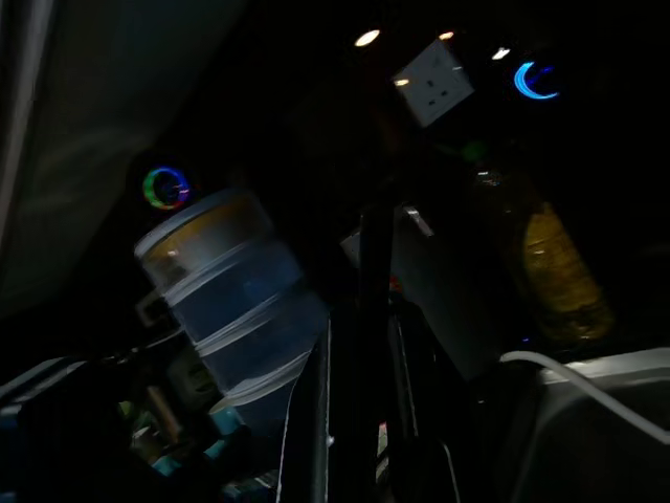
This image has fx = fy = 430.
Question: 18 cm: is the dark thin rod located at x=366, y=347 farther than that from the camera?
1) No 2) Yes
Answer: 1) No

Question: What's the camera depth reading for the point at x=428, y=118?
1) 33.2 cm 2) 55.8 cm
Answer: 2) 55.8 cm

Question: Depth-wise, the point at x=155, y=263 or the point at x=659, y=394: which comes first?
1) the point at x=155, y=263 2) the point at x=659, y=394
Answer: 2) the point at x=659, y=394

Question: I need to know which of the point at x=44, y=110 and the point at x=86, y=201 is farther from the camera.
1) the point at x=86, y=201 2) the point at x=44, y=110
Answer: 1) the point at x=86, y=201

